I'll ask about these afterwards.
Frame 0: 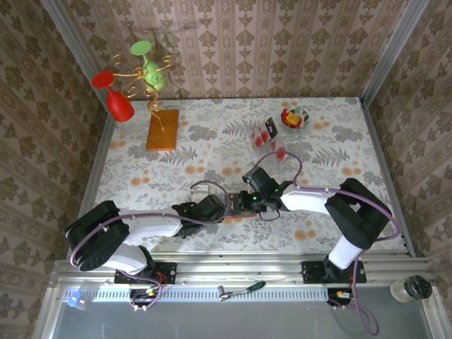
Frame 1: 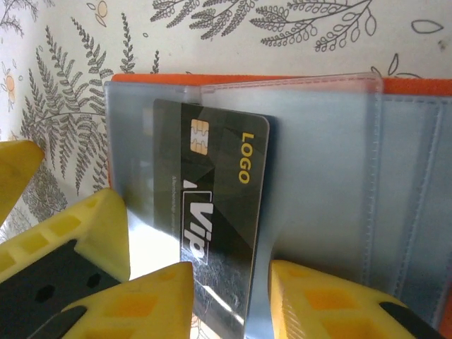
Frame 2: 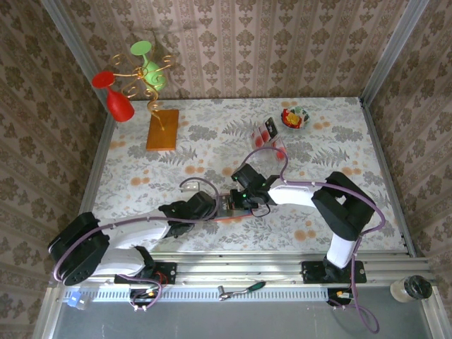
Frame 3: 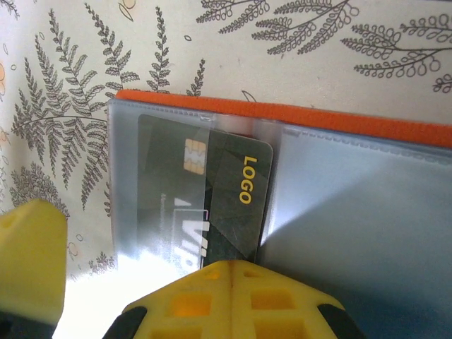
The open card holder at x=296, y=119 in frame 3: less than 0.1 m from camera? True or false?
true
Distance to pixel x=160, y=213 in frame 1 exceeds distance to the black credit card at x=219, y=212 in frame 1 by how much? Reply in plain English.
Estimated 0.022 m.
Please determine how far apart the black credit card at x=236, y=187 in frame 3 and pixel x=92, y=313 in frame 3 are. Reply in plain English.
Just about 0.148 m.
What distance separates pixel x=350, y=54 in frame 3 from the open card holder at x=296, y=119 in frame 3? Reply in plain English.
roughly 0.022 m
